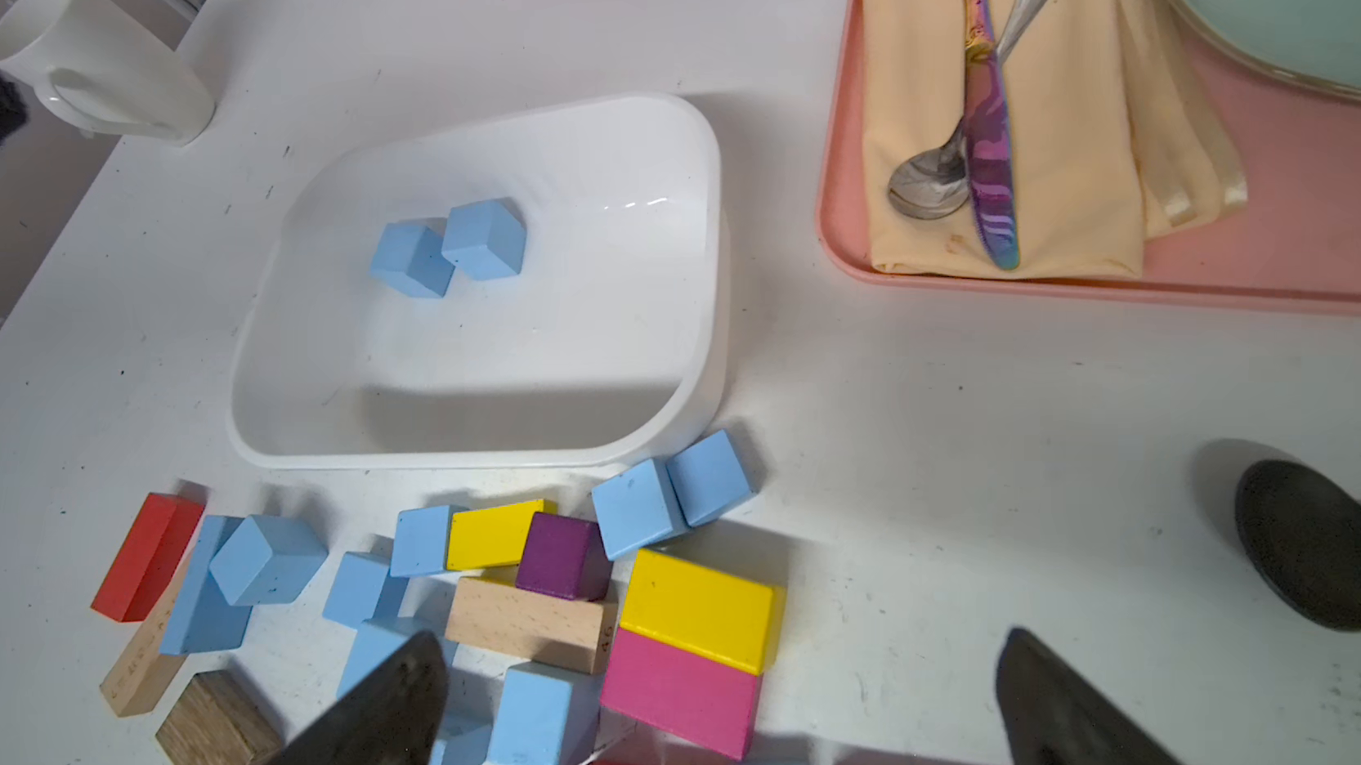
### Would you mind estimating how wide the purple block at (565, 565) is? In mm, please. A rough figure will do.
38

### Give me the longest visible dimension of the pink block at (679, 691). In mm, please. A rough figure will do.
60

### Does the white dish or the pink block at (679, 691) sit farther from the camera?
white dish

